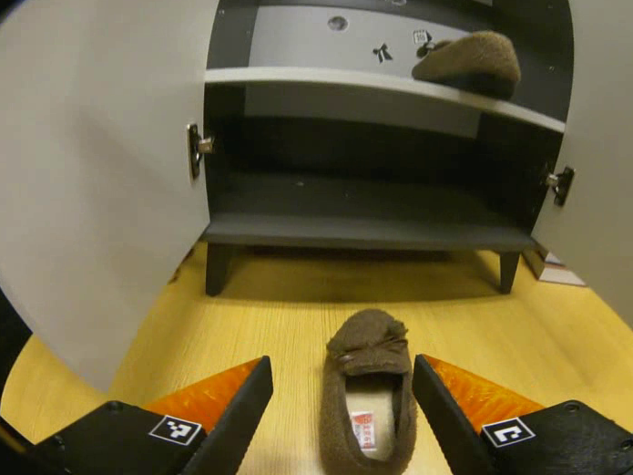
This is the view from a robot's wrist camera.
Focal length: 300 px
What's the distance from my viewpoint to pixel (511, 322)?
(A) 349 mm (B) 2451 mm (C) 1279 mm (D) 668 mm

(A)

I'm wondering how far pixel (150, 58) is from pixel (320, 19).
(A) 886 mm (B) 409 mm

(B)

Which lies at a shorter distance from the camera: pixel (159, 203) or pixel (559, 277)?
(A) pixel (159, 203) (B) pixel (559, 277)

(A)

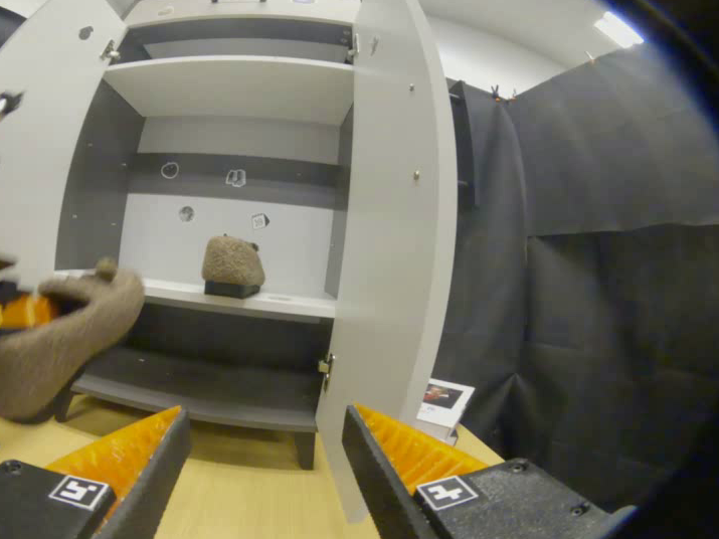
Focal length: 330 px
What's the distance from my viewpoint to pixel (477, 310)?
(A) 1151 mm (B) 2379 mm

(A)

I'm wondering how far pixel (477, 310) is from pixel (511, 203).
(A) 262 mm (B) 506 mm (C) 71 mm (D) 136 mm

(B)

Which lies at a shorter distance from the camera: pixel (443, 386) or pixel (505, 110)?
(A) pixel (505, 110) (B) pixel (443, 386)

(B)

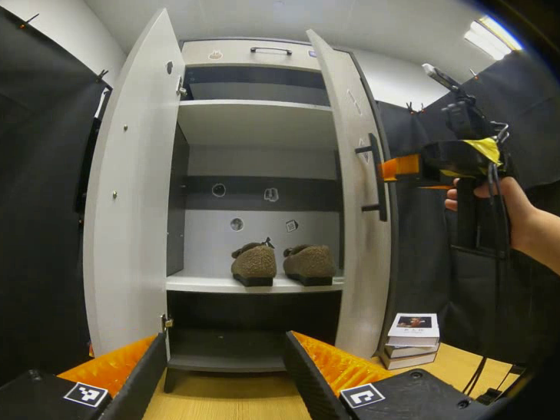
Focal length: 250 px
What's the distance from my viewpoint to pixel (109, 363)?
(A) 44 mm (B) 76 mm

(B)

I'm wondering how far pixel (138, 224) is from pixel (109, 363).
(A) 2252 mm (B) 260 mm (C) 534 mm (D) 1097 mm

(B)

Which lies at a shorter distance from the camera: pixel (138, 224) or pixel (264, 335)?
(A) pixel (264, 335) (B) pixel (138, 224)

(B)

